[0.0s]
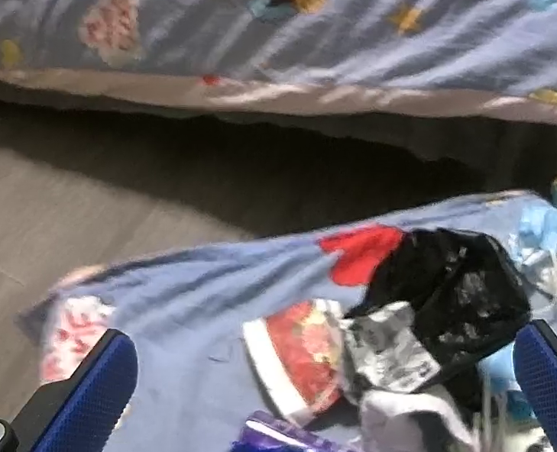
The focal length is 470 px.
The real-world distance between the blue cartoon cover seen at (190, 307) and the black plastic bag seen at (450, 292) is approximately 21.7 cm.
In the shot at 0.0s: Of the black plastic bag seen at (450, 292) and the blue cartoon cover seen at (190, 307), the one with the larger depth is the blue cartoon cover.
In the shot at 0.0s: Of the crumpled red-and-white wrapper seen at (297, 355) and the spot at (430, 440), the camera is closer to the spot at (430, 440).
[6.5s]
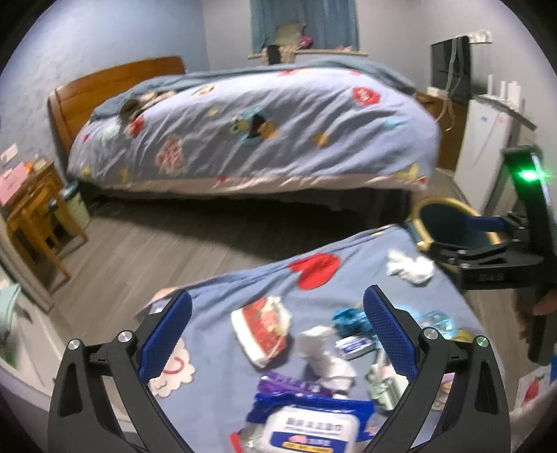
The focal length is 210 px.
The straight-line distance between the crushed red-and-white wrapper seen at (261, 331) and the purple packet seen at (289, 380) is 7.7 cm.
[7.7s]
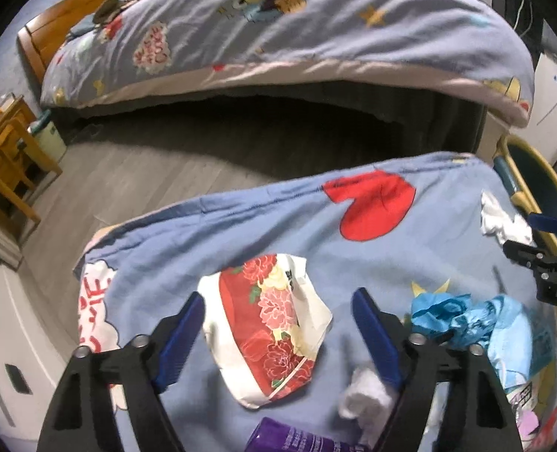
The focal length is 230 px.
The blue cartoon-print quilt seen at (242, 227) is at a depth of 17.4 cm.
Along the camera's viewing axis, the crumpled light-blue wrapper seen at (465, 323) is 9.6 cm out.
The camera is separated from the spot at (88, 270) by 16.6 cm.
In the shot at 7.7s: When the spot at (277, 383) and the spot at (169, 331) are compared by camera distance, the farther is the spot at (277, 383).
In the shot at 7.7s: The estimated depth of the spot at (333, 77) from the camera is 31.1 cm.
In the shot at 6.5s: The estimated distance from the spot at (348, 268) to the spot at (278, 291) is 12.8 cm.
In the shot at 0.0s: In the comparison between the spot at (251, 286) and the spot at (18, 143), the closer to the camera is the spot at (251, 286).
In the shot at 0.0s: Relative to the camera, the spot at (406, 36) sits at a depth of 55.5 cm.
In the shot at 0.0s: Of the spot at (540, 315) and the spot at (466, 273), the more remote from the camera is the spot at (540, 315).
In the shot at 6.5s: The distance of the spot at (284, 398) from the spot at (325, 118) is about 55.5 cm.
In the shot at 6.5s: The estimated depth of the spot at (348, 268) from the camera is 35.3 cm.
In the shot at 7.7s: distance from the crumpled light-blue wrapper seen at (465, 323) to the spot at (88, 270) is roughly 31.2 cm
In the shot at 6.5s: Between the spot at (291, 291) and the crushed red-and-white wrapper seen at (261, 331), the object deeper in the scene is the spot at (291, 291).
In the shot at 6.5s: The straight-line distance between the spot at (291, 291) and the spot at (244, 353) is 12.0 cm.
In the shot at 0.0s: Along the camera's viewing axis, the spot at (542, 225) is 38.4 cm out.
